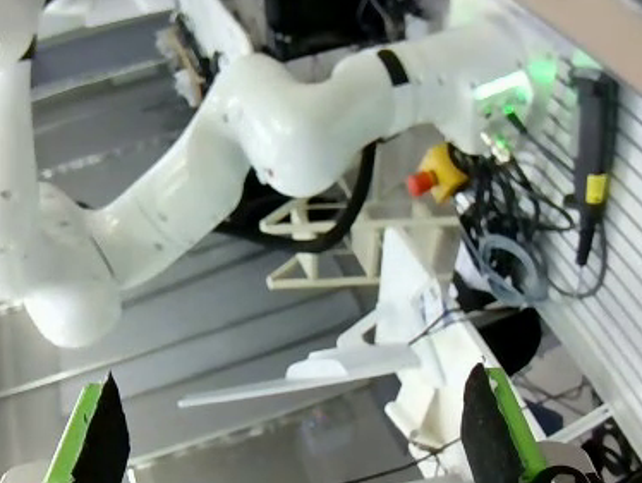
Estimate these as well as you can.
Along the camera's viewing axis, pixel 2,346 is 315 centimetres out.
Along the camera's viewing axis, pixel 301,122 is 68 centimetres out.
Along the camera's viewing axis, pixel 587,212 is 74 centimetres out.
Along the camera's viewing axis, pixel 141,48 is 512 centimetres out.
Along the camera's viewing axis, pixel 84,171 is 425 centimetres out.
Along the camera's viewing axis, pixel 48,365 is 313 centimetres out.
